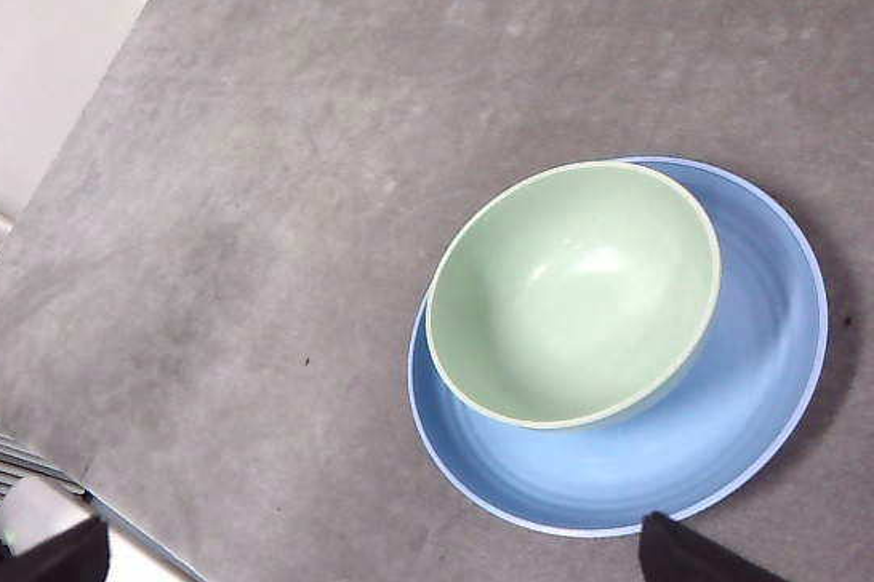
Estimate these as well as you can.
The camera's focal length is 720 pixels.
(1) Starting at the middle of the photo, does the path to the blue plate near (676, 458) head towards or away from the left border?
Solution: away from
(2) Would a gripper entering from the right border of the photo reach the blue plate near (676, 458) sooner than one entering from the left border?
Solution: yes
(3) As a diptych made by cutting this image in two, which panel omits the part of the green bowl near (573, 293), right or left?
Solution: left
